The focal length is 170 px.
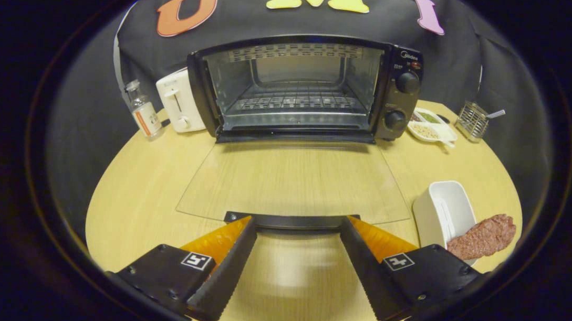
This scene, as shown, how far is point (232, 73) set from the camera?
0.899 feet

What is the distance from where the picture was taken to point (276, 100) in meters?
0.33

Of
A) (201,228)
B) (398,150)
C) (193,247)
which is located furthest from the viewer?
(398,150)

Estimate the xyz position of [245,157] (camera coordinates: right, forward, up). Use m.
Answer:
(-0.068, 0.274, 0.005)

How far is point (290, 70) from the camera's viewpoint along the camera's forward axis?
0.39 meters

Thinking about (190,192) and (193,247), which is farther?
(190,192)

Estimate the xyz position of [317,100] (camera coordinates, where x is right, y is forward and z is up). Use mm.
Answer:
(62, 319, 139)

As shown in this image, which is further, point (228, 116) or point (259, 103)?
point (259, 103)

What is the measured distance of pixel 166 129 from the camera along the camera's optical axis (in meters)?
0.39

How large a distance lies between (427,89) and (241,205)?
82.5 centimetres

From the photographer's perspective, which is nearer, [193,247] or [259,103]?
[193,247]

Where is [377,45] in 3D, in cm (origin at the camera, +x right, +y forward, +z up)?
(11.4, 14.1, 17.0)

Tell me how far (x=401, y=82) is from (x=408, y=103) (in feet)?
0.14

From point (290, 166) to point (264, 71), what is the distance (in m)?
0.33

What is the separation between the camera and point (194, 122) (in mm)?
320

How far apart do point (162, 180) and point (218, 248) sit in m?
0.23

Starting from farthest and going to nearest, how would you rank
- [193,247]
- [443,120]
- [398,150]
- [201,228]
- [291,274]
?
1. [443,120]
2. [398,150]
3. [201,228]
4. [291,274]
5. [193,247]

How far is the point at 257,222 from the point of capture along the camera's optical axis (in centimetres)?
15.7

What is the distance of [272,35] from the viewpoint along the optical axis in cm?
15.5

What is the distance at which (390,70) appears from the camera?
0.530 ft

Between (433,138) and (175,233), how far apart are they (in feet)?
1.61

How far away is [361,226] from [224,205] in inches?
6.36

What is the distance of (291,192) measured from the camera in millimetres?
214
